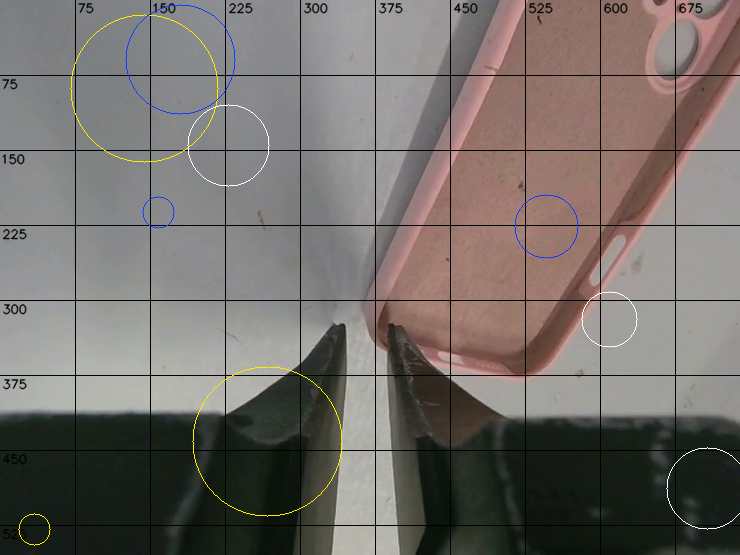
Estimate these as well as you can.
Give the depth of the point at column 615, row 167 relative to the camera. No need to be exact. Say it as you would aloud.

Fifteen centimetres

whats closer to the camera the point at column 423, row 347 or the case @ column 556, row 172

The case @ column 556, row 172

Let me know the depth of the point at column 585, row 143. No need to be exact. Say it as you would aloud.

Fourteen centimetres

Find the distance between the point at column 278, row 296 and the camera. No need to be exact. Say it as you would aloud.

Fifteen centimetres

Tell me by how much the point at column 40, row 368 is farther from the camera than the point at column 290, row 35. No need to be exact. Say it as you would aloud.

Three centimetres

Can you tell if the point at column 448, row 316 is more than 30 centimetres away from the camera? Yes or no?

No

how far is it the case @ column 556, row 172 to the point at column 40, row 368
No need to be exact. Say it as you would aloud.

Eighteen centimetres

